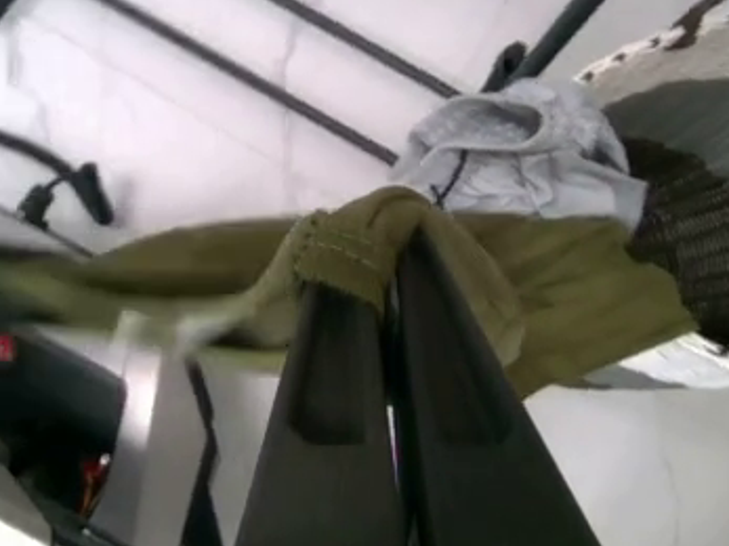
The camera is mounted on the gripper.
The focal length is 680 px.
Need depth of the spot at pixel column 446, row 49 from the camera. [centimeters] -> approximately 108.2 cm
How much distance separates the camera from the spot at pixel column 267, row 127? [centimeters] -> approximately 100.2 cm
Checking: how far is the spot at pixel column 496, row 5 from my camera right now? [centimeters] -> approximately 111.4 cm
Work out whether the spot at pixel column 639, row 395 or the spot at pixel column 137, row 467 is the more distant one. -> the spot at pixel column 639, row 395
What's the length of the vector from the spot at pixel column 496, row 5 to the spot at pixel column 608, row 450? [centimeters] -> approximately 70.7 cm
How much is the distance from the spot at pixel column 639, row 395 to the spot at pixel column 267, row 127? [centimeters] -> approximately 66.6 cm
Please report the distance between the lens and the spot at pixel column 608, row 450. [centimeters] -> approximately 99.2 cm
